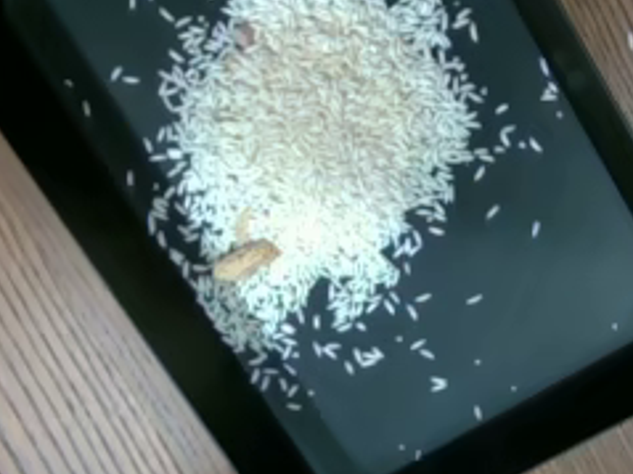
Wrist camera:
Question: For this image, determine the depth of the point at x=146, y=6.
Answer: about 33.9 centimetres

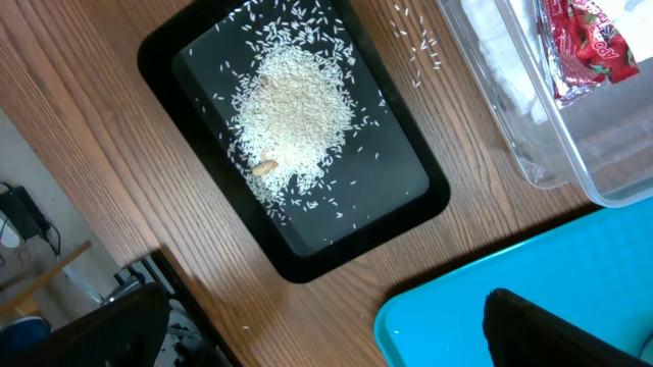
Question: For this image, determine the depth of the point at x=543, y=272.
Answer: about 35.5 centimetres

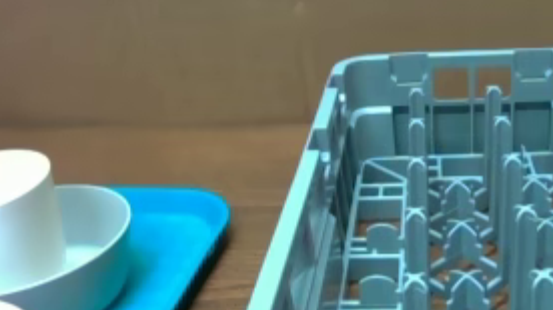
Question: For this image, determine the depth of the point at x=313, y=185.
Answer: about 33.5 centimetres

